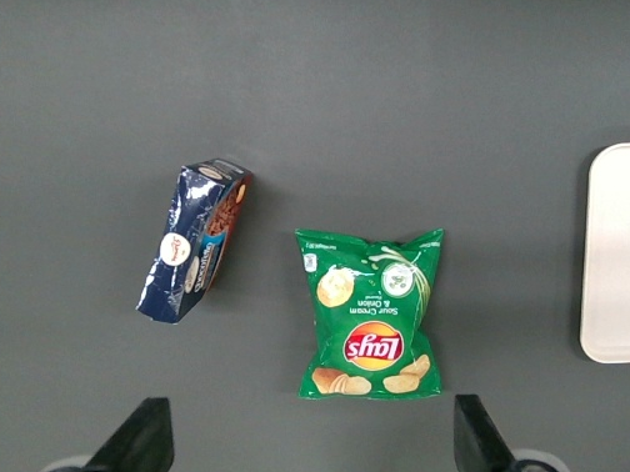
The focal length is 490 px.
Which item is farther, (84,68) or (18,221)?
(18,221)

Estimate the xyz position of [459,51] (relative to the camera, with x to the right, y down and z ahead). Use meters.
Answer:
(0.155, -0.197, 0.512)

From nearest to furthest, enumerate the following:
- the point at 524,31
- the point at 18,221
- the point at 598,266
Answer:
1. the point at 524,31
2. the point at 598,266
3. the point at 18,221

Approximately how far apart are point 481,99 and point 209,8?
30.8 cm

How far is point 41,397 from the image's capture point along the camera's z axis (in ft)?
2.065

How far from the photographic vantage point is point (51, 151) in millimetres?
564

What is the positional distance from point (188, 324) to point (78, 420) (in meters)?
0.199

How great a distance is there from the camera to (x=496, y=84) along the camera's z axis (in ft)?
1.690

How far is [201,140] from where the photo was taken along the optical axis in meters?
0.550

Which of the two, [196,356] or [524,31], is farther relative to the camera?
[196,356]

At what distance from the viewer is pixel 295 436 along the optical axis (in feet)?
2.031

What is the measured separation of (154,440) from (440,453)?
580 mm

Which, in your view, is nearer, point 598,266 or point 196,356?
point 598,266

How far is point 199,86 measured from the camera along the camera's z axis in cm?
54.0

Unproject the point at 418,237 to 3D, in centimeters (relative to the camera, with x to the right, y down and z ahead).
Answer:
(11.8, 0.2, 54.9)

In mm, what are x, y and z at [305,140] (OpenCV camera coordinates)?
(-10, -107, 544)

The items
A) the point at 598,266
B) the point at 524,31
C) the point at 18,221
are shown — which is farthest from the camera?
the point at 18,221

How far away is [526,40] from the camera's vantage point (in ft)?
1.653

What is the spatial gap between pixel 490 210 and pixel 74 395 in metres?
0.560

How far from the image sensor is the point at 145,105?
54.6 centimetres

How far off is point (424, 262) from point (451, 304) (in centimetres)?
8.4

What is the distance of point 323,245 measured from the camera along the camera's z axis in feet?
1.731

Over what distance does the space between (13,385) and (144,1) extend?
0.491 m
